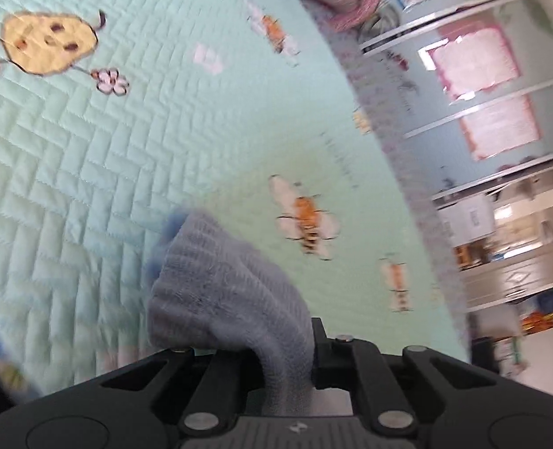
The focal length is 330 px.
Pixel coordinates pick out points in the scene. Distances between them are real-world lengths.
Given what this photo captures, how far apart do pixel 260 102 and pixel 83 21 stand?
25.8cm

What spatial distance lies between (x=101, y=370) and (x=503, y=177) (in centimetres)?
265.7

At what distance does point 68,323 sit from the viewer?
151 millimetres

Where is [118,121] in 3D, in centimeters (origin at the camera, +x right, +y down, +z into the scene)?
(-12.2, -8.0, 22.4)

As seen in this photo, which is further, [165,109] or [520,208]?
[520,208]

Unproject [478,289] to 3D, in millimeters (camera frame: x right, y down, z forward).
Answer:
(1902, 598, 2635)

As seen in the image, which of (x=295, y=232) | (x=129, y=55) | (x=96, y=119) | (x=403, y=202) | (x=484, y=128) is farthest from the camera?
(x=484, y=128)

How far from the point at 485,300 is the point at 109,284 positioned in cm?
302.1

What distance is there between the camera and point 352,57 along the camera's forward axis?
1.141 metres

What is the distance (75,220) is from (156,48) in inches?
7.99

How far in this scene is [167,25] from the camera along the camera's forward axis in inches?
12.09

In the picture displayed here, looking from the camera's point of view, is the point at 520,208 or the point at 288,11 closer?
the point at 288,11

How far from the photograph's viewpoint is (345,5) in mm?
1027

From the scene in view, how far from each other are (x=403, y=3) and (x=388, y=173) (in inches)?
69.27

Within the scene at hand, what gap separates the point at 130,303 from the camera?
19.0 cm

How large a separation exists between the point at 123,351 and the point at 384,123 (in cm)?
115.6

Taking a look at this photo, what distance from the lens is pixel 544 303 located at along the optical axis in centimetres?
213.4

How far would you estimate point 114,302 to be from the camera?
0.181 metres

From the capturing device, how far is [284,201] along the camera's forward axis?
0.385m

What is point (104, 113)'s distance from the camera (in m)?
0.214

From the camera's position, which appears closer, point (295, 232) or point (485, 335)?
point (295, 232)

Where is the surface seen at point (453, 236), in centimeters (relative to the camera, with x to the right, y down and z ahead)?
(140.7, 7.7, 235.4)

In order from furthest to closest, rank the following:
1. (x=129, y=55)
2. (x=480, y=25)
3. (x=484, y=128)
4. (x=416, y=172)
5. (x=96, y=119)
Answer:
(x=484, y=128) > (x=480, y=25) > (x=416, y=172) > (x=129, y=55) > (x=96, y=119)
